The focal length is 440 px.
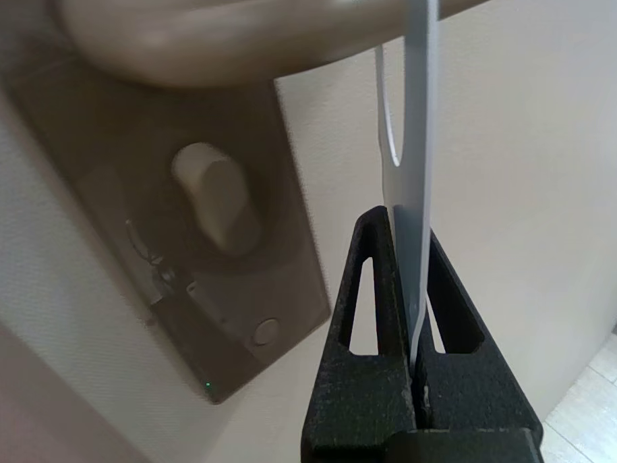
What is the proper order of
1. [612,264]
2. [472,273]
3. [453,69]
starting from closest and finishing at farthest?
[453,69] → [472,273] → [612,264]

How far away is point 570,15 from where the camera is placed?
35.5 cm

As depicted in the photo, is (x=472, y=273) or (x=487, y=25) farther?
(x=472, y=273)

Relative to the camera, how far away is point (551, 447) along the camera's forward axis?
2.912 feet

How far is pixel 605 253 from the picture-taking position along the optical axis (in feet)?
2.331

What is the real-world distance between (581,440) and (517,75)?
2.986 feet

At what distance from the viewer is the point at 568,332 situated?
0.771 metres

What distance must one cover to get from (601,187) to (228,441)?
56.6 cm

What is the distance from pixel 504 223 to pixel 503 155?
0.279 feet

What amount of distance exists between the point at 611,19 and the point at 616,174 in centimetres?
26.6

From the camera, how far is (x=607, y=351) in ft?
3.310

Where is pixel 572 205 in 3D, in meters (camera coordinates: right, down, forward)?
(0.340, -0.034, 0.527)

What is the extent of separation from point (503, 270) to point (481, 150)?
0.185m

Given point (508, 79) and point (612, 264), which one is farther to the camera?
point (612, 264)

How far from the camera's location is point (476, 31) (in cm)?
29.8

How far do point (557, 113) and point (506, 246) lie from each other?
14.6cm

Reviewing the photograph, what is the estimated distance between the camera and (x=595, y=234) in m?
0.633

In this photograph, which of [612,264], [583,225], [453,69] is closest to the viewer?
[453,69]

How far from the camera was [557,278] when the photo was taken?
610mm

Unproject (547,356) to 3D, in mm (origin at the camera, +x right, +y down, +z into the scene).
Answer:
(437, 228, 747)

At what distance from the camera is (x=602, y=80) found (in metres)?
0.437

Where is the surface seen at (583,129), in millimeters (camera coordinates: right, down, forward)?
(309, -115, 459)

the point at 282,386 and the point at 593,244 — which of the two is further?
the point at 593,244
